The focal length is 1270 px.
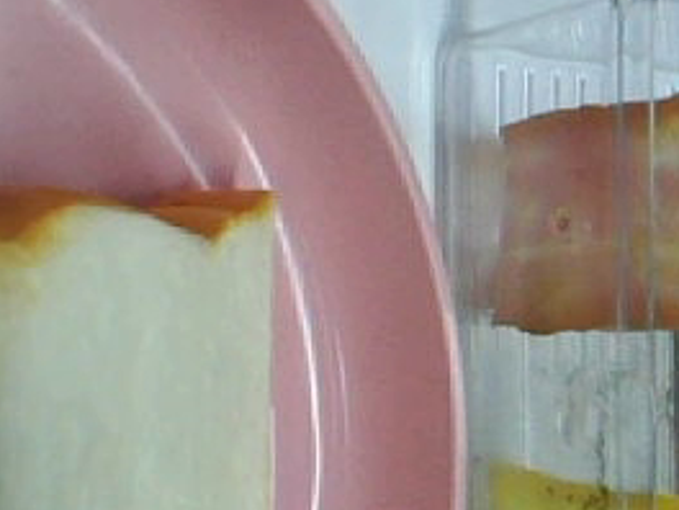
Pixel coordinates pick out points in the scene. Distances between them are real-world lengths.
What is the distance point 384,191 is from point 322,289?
0.070 ft

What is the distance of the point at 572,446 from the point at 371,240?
6.7cm

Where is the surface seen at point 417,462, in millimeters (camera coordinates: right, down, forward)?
(14, 37, 229)

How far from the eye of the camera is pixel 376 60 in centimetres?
25.8

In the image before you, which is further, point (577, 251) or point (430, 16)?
point (430, 16)

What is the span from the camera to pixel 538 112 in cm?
27.4

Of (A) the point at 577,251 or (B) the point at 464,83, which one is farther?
(B) the point at 464,83

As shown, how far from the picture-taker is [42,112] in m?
0.188

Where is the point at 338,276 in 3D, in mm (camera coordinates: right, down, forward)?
(0, 4, 222)

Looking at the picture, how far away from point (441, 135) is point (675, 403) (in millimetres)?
119

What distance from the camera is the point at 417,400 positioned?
22.7 cm

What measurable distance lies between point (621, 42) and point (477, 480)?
0.098 metres

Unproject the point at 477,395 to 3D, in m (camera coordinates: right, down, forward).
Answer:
(0.029, 0.030, 0.275)

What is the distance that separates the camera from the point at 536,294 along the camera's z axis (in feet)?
0.850

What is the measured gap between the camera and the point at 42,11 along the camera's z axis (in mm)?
184

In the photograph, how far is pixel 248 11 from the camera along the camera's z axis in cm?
19.5

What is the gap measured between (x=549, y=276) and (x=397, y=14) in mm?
61

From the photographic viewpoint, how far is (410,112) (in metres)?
0.267

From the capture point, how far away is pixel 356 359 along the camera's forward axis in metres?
0.227
